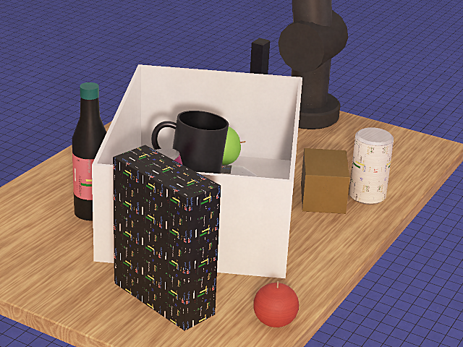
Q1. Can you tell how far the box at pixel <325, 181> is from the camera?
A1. The range from the camera to the box at pixel <325, 181> is 1.75 m.

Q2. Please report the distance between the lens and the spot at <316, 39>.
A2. Along the camera's viewing axis, the spot at <316, 39> is 1.98 m out.

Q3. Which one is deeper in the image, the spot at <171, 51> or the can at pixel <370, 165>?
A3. Comparing the can at pixel <370, 165> with the spot at <171, 51>, the object at greater depth is the spot at <171, 51>.

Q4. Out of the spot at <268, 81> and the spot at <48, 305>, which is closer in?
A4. Checking the spot at <268, 81> against the spot at <48, 305>, the one with less depth is the spot at <48, 305>.

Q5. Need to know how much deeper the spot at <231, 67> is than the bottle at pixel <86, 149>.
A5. Seen from the camera, the spot at <231, 67> lies further off than the bottle at pixel <86, 149> by about 2.48 m.

